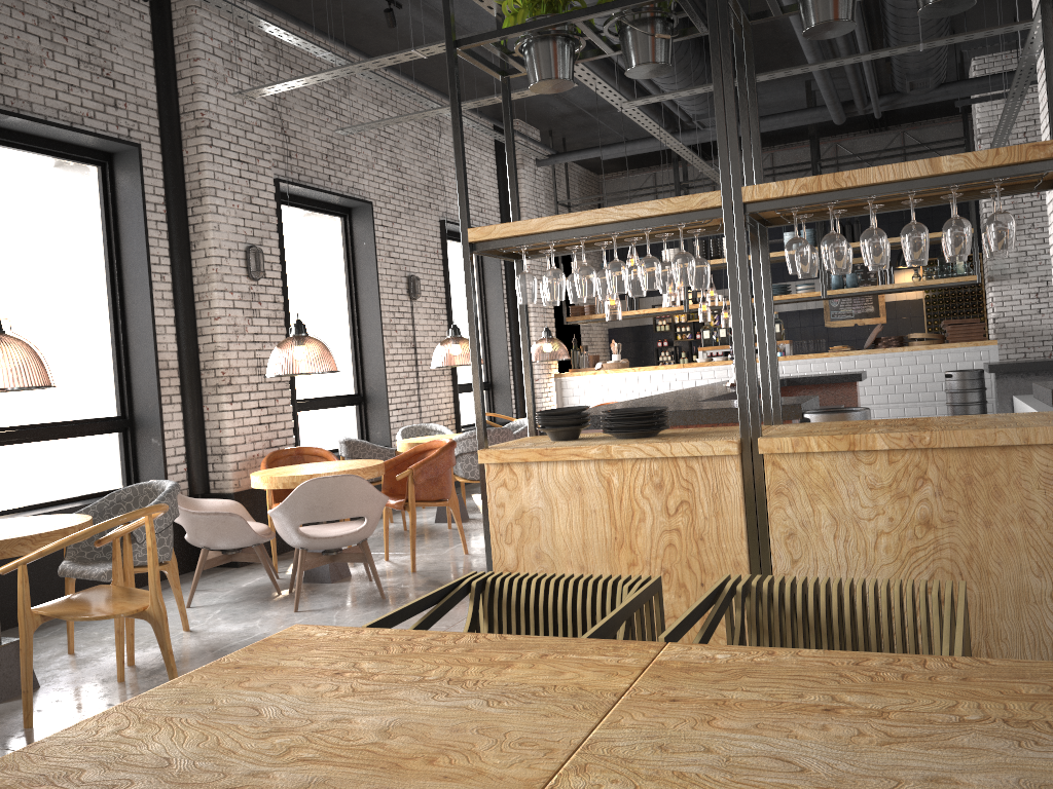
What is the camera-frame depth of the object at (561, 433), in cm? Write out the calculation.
Edges: (541, 430), (587, 426)
Real span across the line of sight ≈ 21.3 cm
Apparent span = √((587 - 541)² + (430 - 426)²) = 46 px
Focal length ≈ 910 px
Depth = focal length × real span / apparent span = 910 × 21.3 / 46 = 421.4 cm
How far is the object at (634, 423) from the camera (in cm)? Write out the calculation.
Edges: (601, 422), (668, 422)
Real span across the line of sight ≈ 30.1 cm
Apparent span = 668 - 601 = 67 px
Depth = focal length × real span / apparent span = 910 × 30.1 / 67 = 408.8 cm
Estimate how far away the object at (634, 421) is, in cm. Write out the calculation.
Edges: (601, 421), (668, 421)
Real span across the line of sight ≈ 30.2 cm
Apparent span = 668 - 601 = 67 px
Depth = focal length × real span / apparent span = 910 × 30.2 / 67 = 410.2 cm
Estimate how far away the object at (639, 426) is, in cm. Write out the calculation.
Edges: (601, 426), (668, 425)
Real span across the line of sight ≈ 30.1 cm
Apparent span = √((668 - 601)² + (426 - 425)²) = 67 px
Depth = focal length × real span / apparent span = 910 × 30.1 / 67 = 408.8 cm
